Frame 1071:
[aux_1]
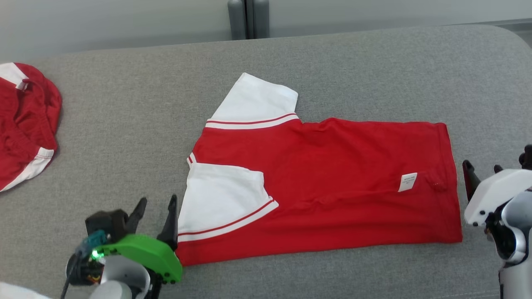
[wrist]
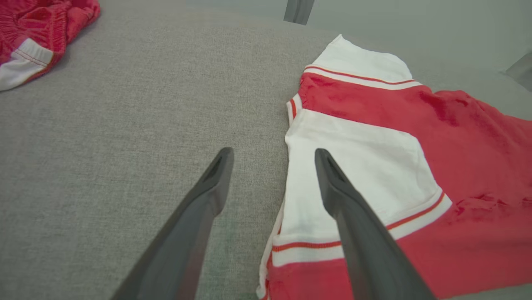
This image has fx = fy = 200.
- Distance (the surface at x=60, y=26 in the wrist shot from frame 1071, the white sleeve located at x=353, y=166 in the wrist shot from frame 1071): 32.8 cm
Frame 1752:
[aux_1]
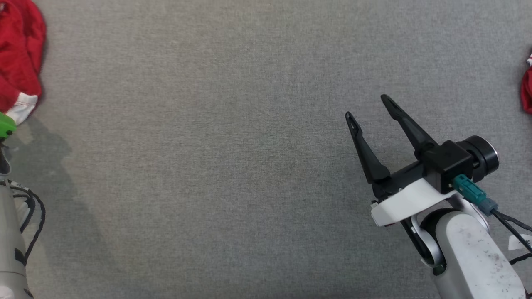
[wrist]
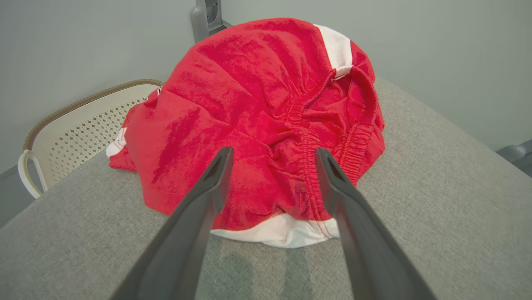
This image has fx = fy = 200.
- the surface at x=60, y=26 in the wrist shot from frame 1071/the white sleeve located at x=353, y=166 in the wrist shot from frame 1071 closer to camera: The white sleeve located at x=353, y=166 in the wrist shot from frame 1071
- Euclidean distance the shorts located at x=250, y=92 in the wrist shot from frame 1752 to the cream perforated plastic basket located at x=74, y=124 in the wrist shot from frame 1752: 49.9 cm
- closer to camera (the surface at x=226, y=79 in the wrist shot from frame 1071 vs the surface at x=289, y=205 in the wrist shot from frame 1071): The surface at x=289, y=205 in the wrist shot from frame 1071
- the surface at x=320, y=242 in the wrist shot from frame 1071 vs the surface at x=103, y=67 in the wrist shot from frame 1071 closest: The surface at x=320, y=242 in the wrist shot from frame 1071
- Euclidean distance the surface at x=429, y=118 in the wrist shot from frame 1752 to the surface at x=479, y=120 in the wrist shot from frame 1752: 36.2 cm
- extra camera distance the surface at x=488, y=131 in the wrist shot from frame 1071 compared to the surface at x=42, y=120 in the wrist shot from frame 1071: 6.8 cm
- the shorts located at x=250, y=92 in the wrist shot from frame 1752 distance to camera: 18.1 cm
